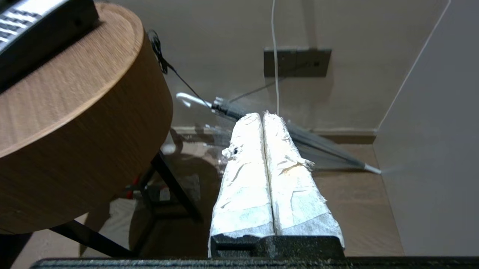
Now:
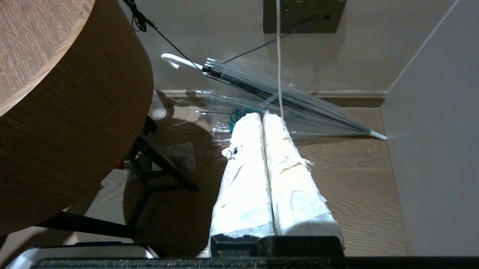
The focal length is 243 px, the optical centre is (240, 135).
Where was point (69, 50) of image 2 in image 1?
[122, 76]
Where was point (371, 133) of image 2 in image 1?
[365, 167]
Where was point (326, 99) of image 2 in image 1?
[322, 136]
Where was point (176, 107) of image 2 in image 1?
[184, 143]
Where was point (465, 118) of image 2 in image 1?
[441, 145]
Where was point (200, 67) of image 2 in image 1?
[210, 105]
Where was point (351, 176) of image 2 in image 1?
[349, 207]
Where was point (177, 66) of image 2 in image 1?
[189, 105]
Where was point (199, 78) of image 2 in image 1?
[208, 116]
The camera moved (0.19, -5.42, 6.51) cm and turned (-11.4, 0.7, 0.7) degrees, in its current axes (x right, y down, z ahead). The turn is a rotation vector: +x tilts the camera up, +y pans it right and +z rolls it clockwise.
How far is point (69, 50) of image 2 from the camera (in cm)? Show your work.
Match in image 1: (122, 76)
Lens distortion: small
Without the rotation = (122, 76) rotated by (11.4, -0.7, -0.7) degrees = (109, 23)
Parallax in x = 109 - 69 = 40 px
Pixels from centre = 109 - 240 = -131 px
Depth = (focal length * move right - pixels from centre * move ahead) / parallax = (243 * 0.19 - (-131) * 6.51) / 40 = (46.17 - (-852.81)) / 40 = 898.98 / 40 = 22.5 cm
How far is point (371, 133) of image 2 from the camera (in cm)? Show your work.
Match in image 1: (365, 167)
Lens distortion: small
Without the rotation = (365, 167) rotated by (11.4, -0.7, -0.7) degrees = (361, 117)
Parallax in y = 117 - 133 = -16 px
Pixels from centre = 117 - 135 = -18 px
Depth = (focal length * move down - pixels from centre * move ahead) / parallax = (243 * (-5.42) - (-18) * 6.51) / (-16) = (-1317.06 - (-117.18)) / (-16) = -1199.88 / (-16) = 75.0 cm
